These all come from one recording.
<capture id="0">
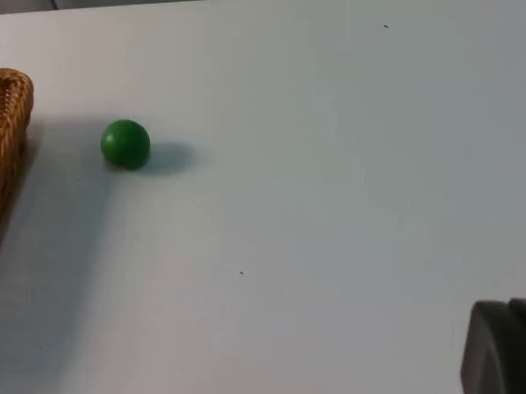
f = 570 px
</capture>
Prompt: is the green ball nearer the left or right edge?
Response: Left.

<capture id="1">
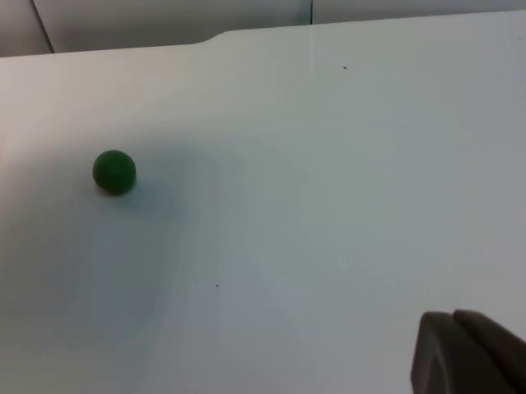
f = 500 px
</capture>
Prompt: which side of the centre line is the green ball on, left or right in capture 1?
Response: Left.

